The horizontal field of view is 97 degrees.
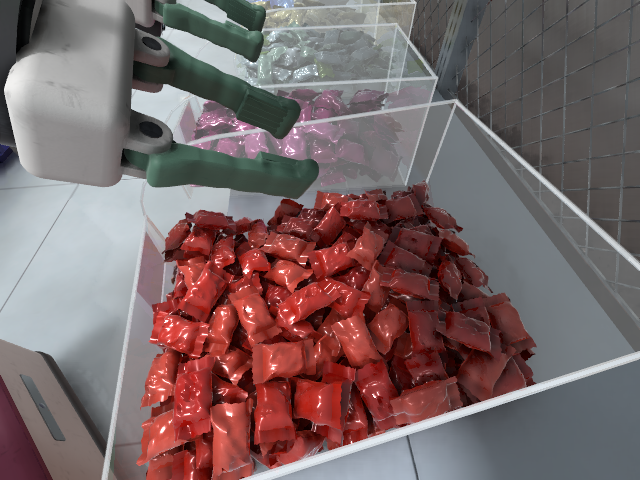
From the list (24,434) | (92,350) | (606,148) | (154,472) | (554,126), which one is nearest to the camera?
(154,472)

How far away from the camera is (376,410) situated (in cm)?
20.9

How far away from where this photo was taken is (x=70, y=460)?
39.8cm

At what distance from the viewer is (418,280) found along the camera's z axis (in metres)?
0.248

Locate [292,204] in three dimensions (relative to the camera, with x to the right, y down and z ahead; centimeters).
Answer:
(-3.1, -4.0, 32.4)

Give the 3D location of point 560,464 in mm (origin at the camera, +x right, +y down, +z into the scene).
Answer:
(199, 185, 236)

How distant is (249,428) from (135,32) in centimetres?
24.5

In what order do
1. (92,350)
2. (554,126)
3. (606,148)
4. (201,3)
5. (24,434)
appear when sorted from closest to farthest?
(24,434)
(606,148)
(554,126)
(92,350)
(201,3)

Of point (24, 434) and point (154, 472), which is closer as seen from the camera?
point (154, 472)

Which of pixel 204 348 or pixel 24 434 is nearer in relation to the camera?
pixel 204 348

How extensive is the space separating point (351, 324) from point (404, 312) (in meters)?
0.056

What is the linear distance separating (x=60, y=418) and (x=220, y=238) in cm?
43.6

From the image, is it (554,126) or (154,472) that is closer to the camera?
(154,472)

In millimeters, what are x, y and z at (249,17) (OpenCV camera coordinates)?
(-82, -258, 331)

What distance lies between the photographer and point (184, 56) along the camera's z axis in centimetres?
16.6

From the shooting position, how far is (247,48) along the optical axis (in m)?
0.305

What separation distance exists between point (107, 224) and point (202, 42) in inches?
60.56

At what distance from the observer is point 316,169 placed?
0.178 m

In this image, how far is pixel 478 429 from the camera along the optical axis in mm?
251

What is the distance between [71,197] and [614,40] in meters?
1.419

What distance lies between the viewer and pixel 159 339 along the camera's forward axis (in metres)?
0.233

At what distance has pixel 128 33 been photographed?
0.433 ft

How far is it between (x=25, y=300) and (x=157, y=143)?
3.081 feet
